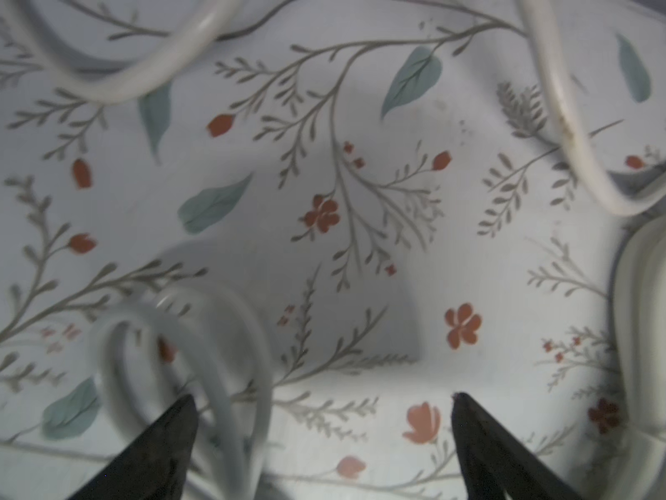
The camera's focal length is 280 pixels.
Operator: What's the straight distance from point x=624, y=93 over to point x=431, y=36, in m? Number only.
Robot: 0.089
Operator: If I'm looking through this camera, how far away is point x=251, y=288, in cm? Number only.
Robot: 10.5
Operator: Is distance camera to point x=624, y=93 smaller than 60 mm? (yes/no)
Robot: No.
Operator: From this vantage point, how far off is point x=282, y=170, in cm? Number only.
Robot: 10.7
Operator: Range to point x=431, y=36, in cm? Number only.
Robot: 11.5
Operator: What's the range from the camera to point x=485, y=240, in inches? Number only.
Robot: 4.6
